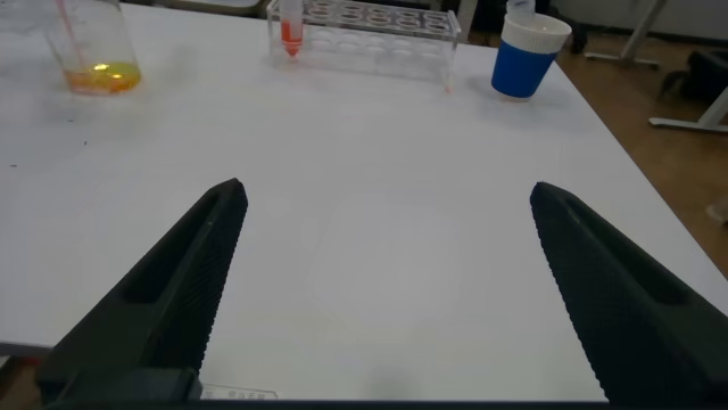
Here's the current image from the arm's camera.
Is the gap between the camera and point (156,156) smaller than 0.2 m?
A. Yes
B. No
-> B
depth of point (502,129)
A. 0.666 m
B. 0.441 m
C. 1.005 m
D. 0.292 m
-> B
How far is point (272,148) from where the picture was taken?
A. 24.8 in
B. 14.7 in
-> B
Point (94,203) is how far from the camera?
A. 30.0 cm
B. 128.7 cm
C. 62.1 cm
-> A
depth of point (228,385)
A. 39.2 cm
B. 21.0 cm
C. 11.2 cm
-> B
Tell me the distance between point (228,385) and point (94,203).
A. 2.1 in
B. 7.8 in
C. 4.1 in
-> B
